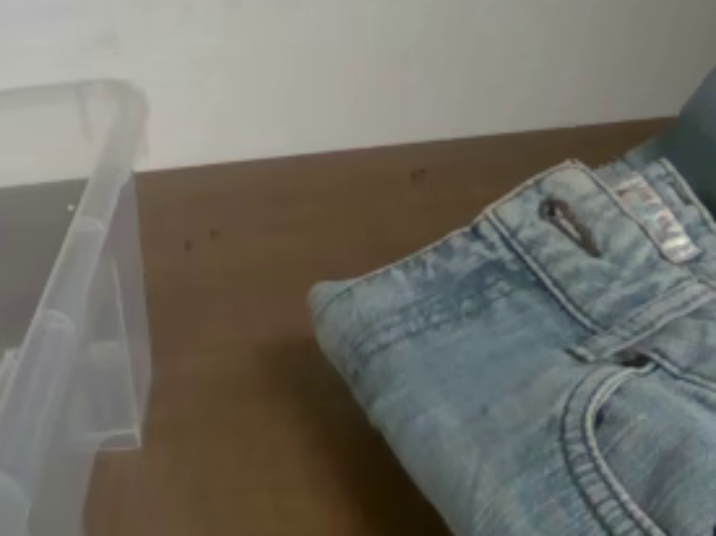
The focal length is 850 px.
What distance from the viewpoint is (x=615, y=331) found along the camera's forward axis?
0.275m

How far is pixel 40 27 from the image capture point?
0.549 metres

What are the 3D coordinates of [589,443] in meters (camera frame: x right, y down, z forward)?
(0.059, 0.046, 0.232)

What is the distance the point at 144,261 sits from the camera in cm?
49.6

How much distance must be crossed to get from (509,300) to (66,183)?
0.665ft

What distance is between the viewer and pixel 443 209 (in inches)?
21.21

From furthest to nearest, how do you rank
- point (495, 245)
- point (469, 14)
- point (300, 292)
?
point (469, 14) > point (300, 292) > point (495, 245)

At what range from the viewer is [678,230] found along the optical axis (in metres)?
0.310

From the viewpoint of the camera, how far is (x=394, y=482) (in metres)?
0.338

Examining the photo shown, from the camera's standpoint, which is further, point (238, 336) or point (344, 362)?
point (238, 336)

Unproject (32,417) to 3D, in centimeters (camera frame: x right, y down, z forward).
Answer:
(-6.9, 3.2, 17.1)

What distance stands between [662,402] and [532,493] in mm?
44

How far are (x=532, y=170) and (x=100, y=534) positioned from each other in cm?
38.2

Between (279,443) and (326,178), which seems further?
(326,178)

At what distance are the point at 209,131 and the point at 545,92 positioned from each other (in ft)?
0.795

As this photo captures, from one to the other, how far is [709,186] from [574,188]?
6.0 cm

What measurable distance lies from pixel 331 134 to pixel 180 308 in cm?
22.2

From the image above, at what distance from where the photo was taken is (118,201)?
270mm

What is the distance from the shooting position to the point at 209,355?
1.355 feet

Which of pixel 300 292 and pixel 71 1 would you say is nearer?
pixel 300 292

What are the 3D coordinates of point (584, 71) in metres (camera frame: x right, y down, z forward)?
(0.157, -0.139, 0.625)

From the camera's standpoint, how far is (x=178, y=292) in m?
0.465

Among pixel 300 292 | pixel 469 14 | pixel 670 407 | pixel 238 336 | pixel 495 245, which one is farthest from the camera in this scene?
pixel 469 14
